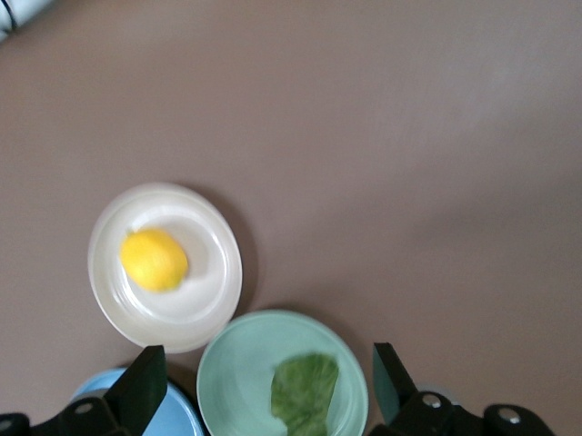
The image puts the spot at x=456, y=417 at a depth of 3.9 inches.
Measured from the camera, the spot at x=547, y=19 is 13.7 inches away.
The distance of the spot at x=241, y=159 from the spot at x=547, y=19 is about 13.6 inches.
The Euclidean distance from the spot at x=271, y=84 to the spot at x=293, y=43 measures 2.0 inches.
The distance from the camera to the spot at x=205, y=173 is 16.6 inches.
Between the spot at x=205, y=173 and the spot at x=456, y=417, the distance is 14.7 inches.
